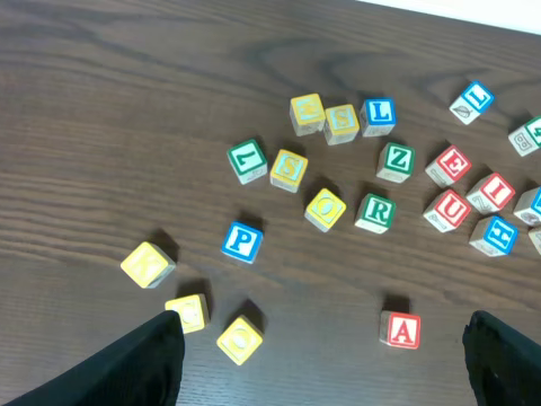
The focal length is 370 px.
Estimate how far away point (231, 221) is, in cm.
37.3
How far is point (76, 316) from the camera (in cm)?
33.6
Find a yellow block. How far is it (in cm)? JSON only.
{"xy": [240, 340], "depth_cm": 32.1}
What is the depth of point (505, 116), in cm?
44.0
